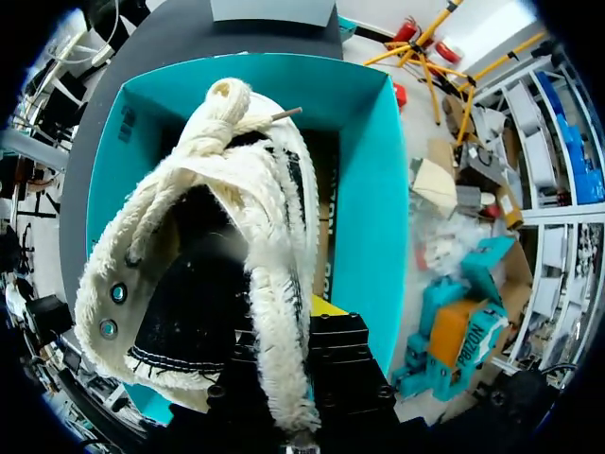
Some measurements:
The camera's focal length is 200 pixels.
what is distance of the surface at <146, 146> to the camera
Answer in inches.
Its depth is about 7.3 inches.
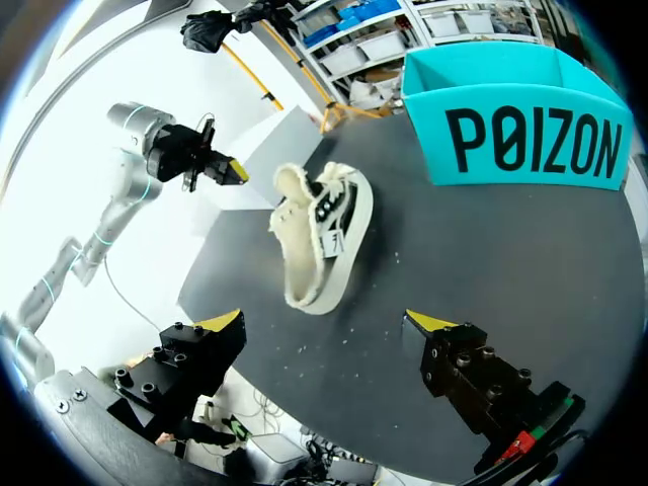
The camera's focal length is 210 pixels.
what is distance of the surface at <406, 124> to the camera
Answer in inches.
Its depth is about 16.8 inches.
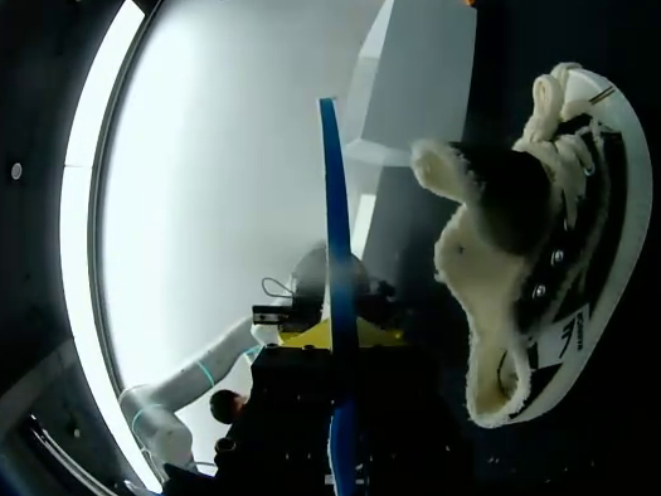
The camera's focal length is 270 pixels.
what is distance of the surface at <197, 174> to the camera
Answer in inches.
Its depth is about 57.4 inches.
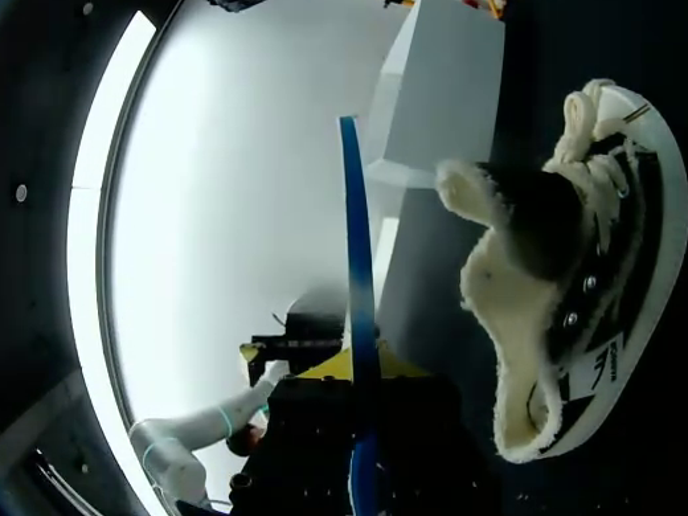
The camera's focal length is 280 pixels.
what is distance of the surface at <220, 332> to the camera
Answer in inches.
Its depth is about 63.6 inches.
